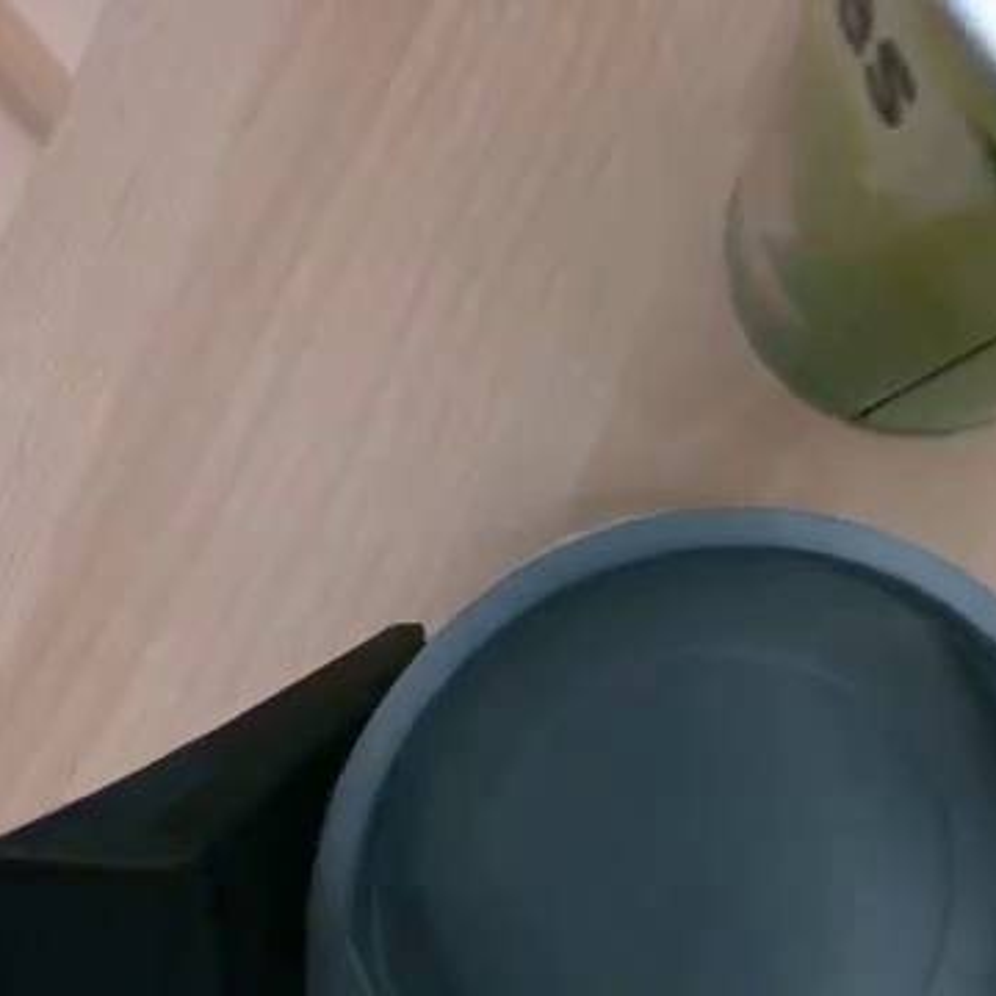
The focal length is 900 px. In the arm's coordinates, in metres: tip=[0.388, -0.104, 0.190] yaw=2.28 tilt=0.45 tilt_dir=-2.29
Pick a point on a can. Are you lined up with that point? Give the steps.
Can: pixel (726, 748)
Going straight down, the gripper lands at: (690, 656)
Offset right in the picture ≈ 0.003 m
Offset up in the picture ≈ -0.006 m
Picture right, in the arm's axes = (cos(yaw), sin(yaw)) = (cos(2.28), sin(2.28)) = (-0.651, 0.759)
Picture up, in the arm's axes = (-sin(yaw), cos(yaw)) = (-0.759, -0.651)
Move = offset right × picture right + offset up × picture up = 0.003 × (-0.651, 0.759) + (-0.006) × (-0.759, -0.651) = (0.003, 0.006) m
New position = tip + move = (0.388, -0.104) + (0.003, 0.006) = (0.391, -0.098) m
Length of the move = √(0.003² + 0.006²) = 0.007 m
Lined up (within 0.02 m)? 0.007 < 0.02, so yes
